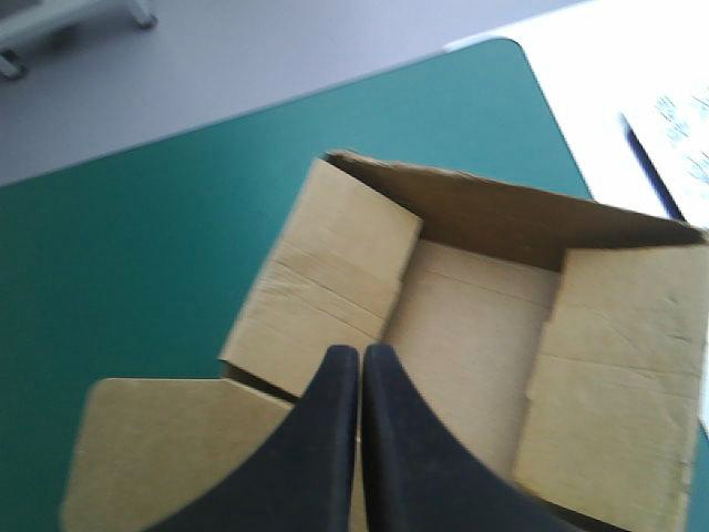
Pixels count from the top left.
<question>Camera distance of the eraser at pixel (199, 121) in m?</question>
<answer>not found</answer>
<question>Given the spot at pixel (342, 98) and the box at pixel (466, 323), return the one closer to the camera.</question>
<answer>box at pixel (466, 323)</answer>
